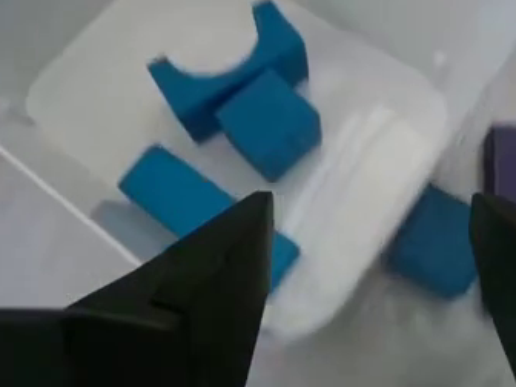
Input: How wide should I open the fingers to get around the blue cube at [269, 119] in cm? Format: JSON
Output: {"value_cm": 3.2}
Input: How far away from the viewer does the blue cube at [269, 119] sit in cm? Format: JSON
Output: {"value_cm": 19.4}
